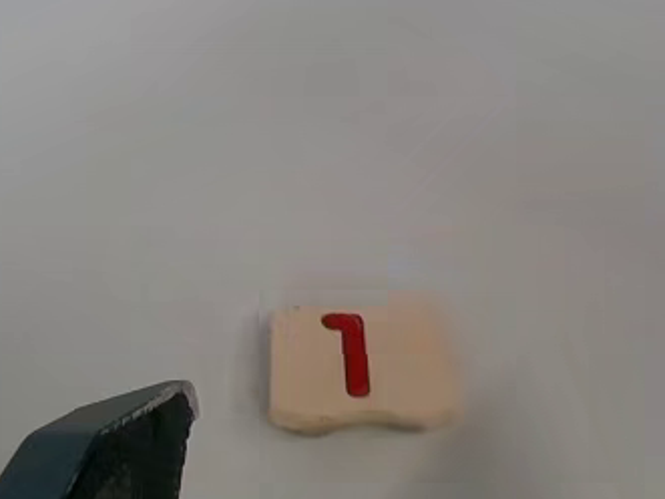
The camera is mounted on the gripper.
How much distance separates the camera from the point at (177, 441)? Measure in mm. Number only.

96

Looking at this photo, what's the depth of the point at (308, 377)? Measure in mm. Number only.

150

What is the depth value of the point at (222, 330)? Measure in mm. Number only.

158

